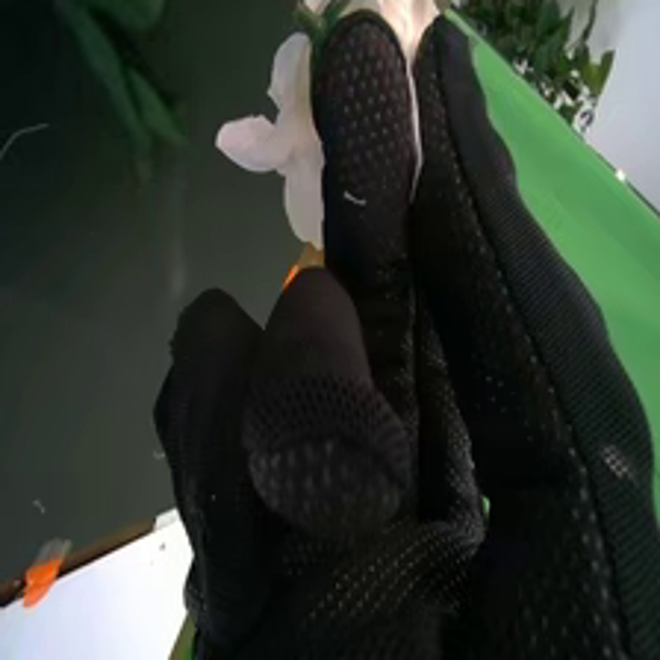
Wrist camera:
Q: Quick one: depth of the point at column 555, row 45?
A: Roughly 2.57 m
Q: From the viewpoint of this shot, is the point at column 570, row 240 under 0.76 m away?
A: No
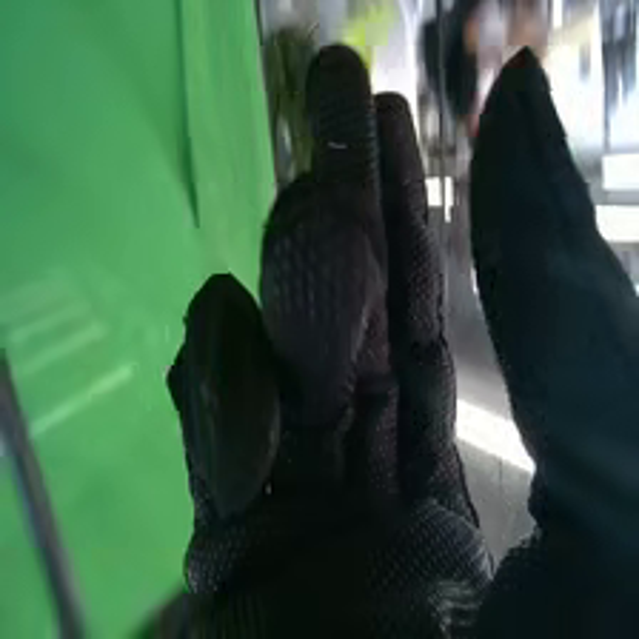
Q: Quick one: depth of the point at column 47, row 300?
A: Roughly 0.87 m
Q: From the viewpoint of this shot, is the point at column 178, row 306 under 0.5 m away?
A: No
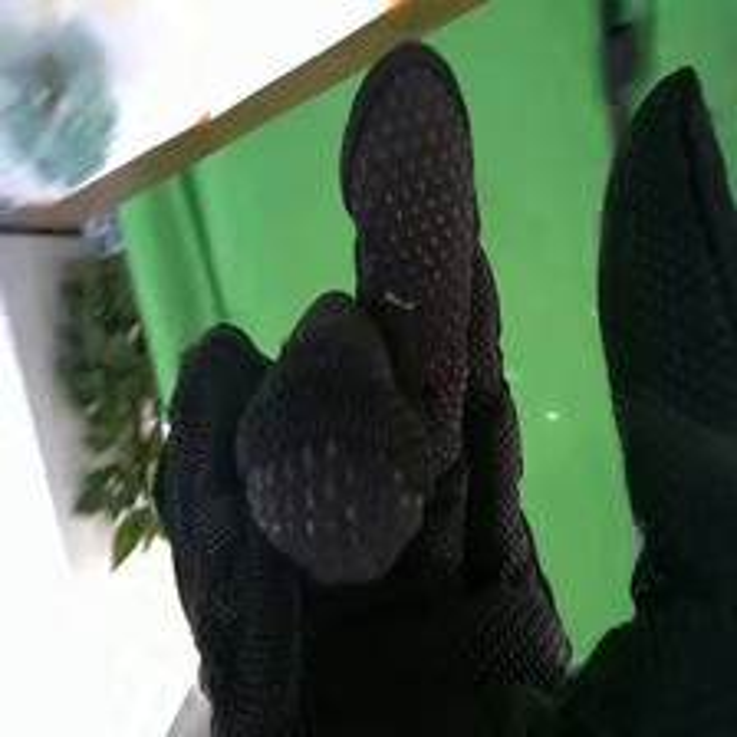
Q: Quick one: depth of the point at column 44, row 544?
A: Roughly 2.33 m
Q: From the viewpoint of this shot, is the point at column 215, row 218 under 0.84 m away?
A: No
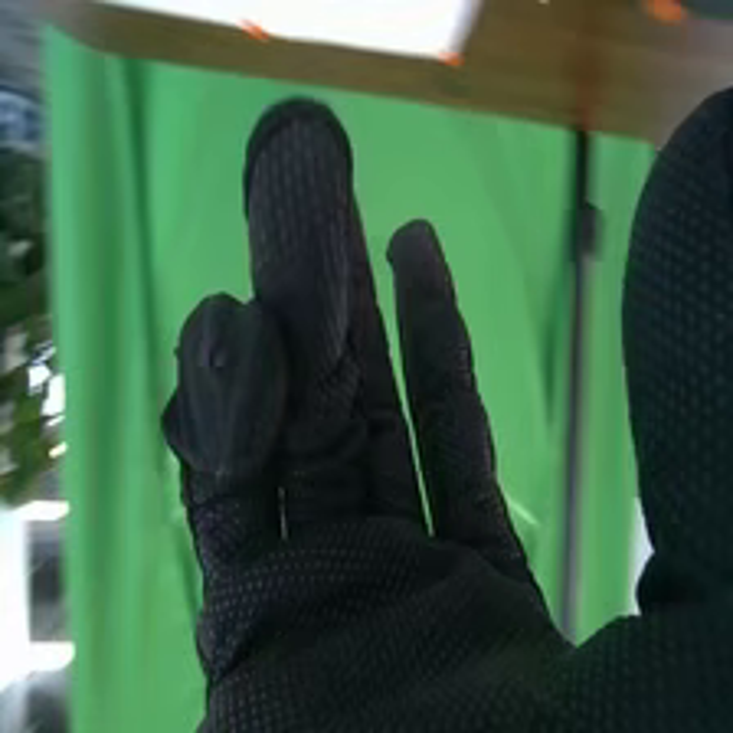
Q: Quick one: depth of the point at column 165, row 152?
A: Roughly 1.17 m
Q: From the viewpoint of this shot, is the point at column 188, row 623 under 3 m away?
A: Yes
